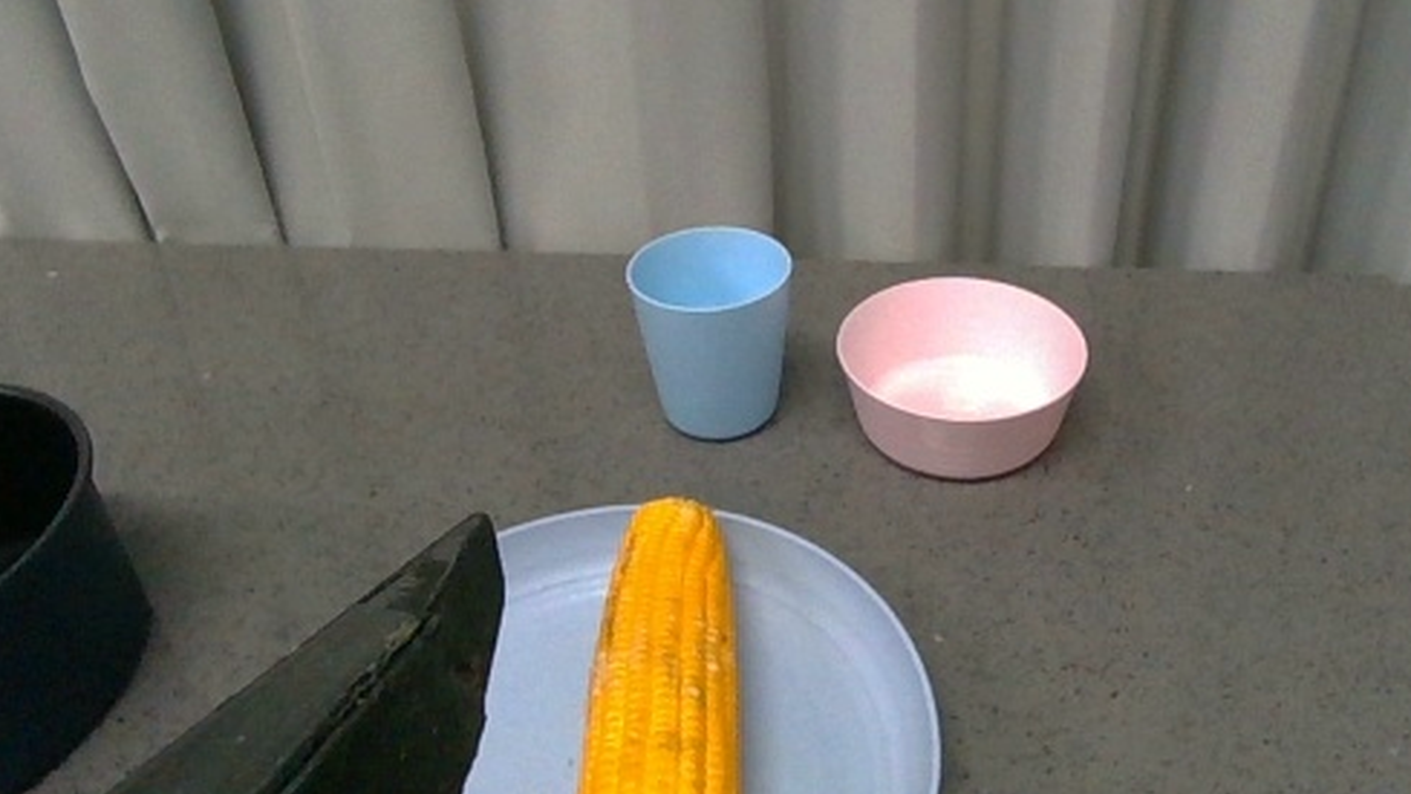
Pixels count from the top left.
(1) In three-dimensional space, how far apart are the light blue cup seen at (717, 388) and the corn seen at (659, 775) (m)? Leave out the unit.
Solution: 0.222
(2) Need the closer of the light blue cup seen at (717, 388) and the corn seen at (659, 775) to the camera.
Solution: corn
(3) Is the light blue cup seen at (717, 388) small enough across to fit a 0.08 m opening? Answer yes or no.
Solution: Yes
